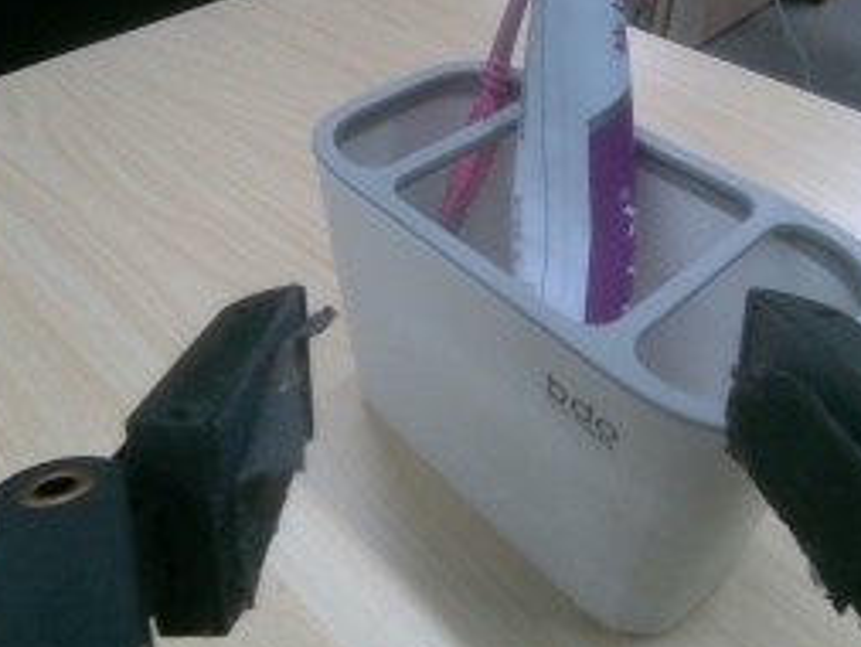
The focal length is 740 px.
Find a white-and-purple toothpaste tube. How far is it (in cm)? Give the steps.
Location: (573, 195)
Edge pixels: (525, 100), (631, 100)
Size in pixels = 631 - 525 = 106 px
True size ≈ 2.9 cm
Depth = focal length × true size / size in pixels = 740 × 2.9 / 106 = 20.2 cm
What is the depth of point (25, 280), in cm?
32.7
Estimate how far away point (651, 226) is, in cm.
21.8
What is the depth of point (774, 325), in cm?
9.0
